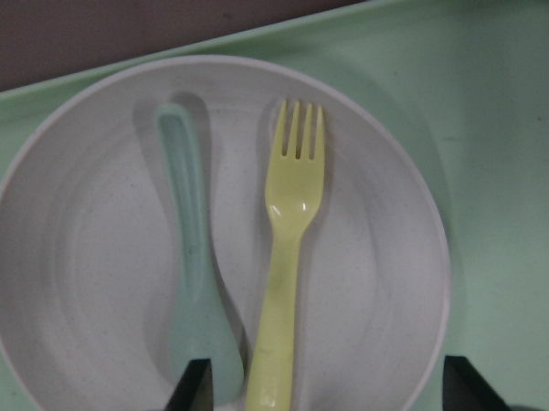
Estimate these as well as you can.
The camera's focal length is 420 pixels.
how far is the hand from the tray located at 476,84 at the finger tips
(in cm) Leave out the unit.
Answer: 14.0
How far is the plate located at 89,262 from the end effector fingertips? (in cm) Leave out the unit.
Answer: 11.9
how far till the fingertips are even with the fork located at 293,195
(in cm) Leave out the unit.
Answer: 3.1
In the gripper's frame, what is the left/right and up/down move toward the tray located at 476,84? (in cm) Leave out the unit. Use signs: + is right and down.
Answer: [6.8, -11.5]
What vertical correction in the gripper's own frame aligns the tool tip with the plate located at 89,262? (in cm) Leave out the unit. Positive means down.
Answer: -3.4
